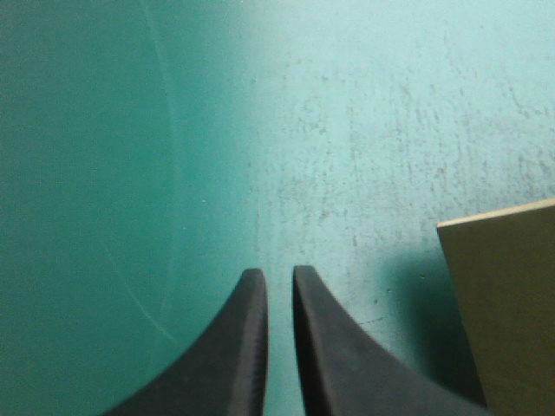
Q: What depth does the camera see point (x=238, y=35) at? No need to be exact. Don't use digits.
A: Forty-one centimetres
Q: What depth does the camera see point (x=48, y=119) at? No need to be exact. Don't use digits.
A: Thirty-nine centimetres
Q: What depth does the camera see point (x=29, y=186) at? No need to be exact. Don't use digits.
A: Thirty-six centimetres
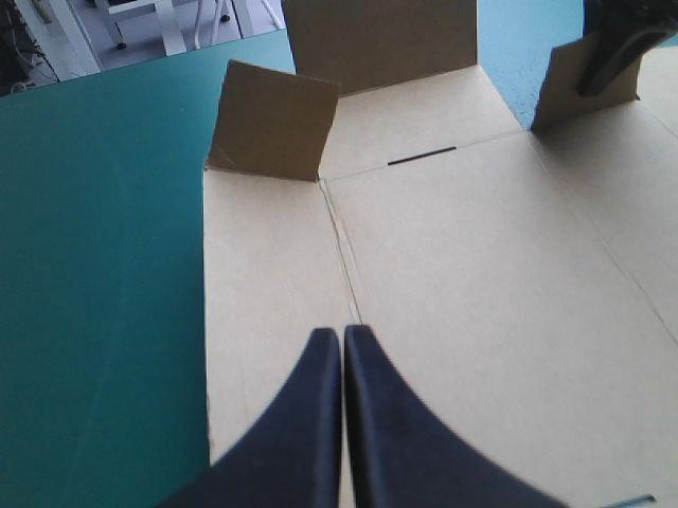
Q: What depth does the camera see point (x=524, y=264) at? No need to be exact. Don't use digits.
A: Thirty-six centimetres
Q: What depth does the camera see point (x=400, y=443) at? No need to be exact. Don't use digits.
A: Seven centimetres
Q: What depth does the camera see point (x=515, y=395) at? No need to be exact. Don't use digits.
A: Thirty centimetres
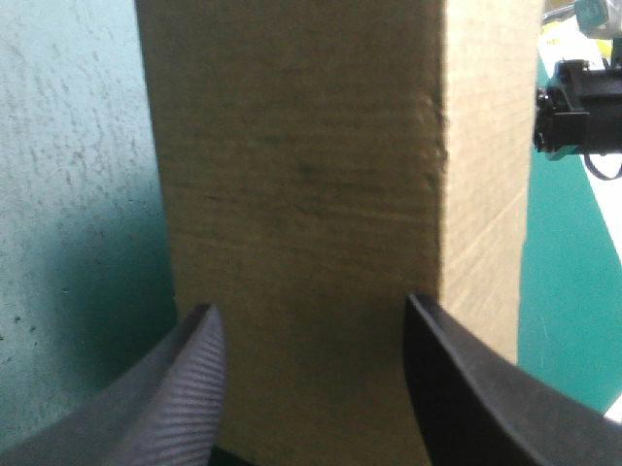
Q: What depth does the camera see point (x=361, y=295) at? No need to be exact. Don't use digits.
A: Thirteen centimetres
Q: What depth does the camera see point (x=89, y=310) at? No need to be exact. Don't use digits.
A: Thirty-one centimetres
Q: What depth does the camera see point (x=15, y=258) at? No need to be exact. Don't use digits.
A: Thirty centimetres
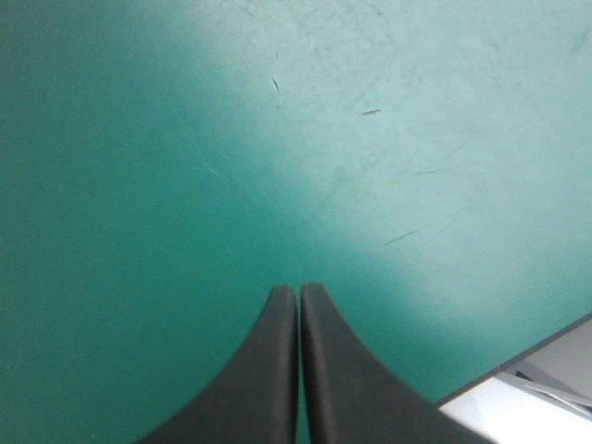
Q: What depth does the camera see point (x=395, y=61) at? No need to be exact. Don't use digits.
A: Twenty-two centimetres
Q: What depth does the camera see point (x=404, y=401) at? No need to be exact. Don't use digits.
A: Seven centimetres
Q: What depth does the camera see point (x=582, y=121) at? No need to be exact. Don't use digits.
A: Twenty centimetres
